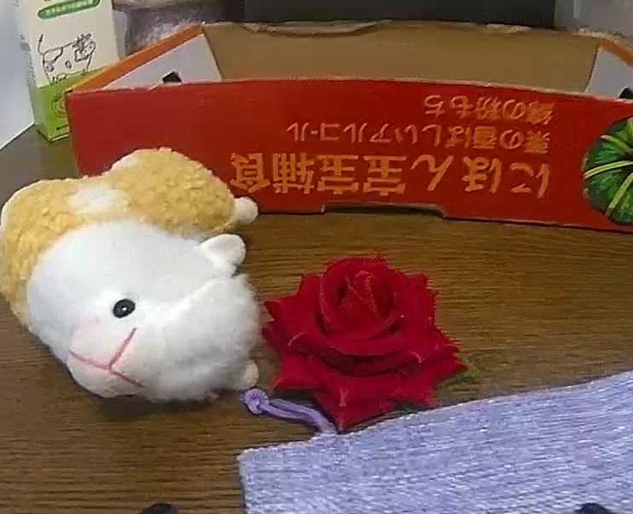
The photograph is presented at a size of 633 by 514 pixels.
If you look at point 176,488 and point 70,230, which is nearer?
point 176,488

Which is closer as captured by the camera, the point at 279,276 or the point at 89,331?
the point at 89,331

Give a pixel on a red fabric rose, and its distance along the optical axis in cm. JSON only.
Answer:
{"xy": [361, 339], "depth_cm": 18.1}

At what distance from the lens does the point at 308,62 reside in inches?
19.62

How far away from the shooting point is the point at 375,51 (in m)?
0.485

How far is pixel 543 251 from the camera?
0.917 ft

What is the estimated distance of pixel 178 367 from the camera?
6.87 inches

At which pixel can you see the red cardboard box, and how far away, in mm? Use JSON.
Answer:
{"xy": [395, 156], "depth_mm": 294}

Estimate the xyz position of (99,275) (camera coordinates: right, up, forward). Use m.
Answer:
(-0.065, -0.004, 0.182)

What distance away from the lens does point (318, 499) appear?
15.4 cm

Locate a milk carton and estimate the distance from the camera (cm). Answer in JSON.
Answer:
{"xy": [64, 3], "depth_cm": 44.6}

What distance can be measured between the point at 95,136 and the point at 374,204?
0.478 feet

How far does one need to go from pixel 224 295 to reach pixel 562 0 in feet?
1.456

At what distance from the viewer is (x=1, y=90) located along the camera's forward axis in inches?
25.17

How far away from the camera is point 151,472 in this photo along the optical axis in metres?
0.172

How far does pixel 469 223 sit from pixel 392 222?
3.8 centimetres

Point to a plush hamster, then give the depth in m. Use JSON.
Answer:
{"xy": [123, 288], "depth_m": 0.177}

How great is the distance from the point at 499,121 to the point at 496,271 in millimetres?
70

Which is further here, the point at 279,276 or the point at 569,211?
the point at 569,211

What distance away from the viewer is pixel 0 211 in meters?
0.365

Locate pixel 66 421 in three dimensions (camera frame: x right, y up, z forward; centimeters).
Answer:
(-8.4, -5.1, 19.3)
